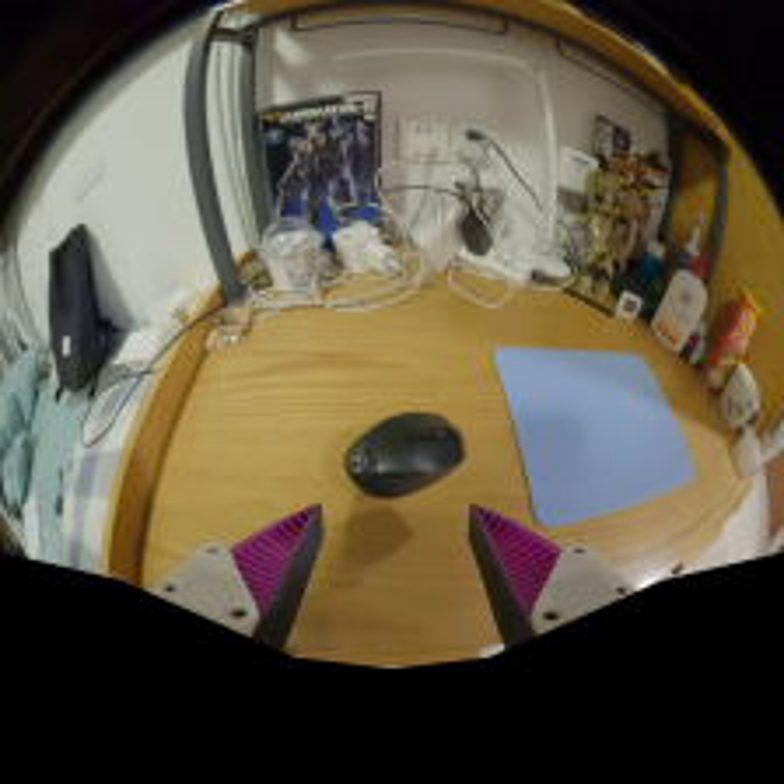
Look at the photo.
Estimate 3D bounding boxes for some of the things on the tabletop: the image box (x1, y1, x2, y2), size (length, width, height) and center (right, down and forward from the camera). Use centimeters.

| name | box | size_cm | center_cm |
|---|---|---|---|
| black computer mouse | [346, 413, 466, 497] | [9.2, 6.0, 3.4] | [1.1, 5.6, 25.0] |

